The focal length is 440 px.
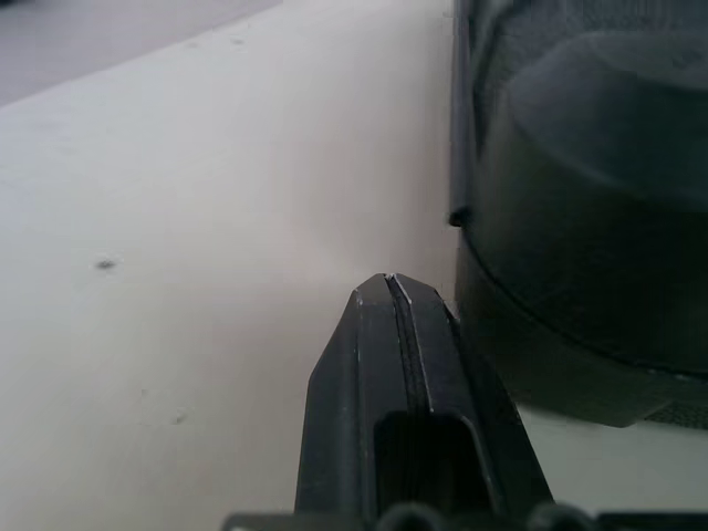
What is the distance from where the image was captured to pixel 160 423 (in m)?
0.09

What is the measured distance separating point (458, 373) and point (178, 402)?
57mm

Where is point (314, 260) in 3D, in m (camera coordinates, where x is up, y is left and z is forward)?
(0.001, 0.010, 0.113)

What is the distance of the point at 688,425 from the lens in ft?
0.28

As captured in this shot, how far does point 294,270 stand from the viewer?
110mm

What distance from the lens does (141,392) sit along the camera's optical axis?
0.09 meters

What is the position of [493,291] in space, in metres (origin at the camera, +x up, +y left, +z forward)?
(-0.004, -0.023, 0.072)

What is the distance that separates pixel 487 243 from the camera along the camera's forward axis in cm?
7.2

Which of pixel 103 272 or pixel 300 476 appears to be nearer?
pixel 300 476

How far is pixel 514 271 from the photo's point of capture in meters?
0.07

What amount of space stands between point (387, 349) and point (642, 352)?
0.120ft

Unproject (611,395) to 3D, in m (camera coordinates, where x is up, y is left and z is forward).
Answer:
(-0.022, -0.044, 0.074)

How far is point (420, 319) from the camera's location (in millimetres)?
72

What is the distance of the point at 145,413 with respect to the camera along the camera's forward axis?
8.7 cm

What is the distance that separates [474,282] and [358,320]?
0.074 feet

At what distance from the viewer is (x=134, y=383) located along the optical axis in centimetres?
9.1

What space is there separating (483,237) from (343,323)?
1.09 inches
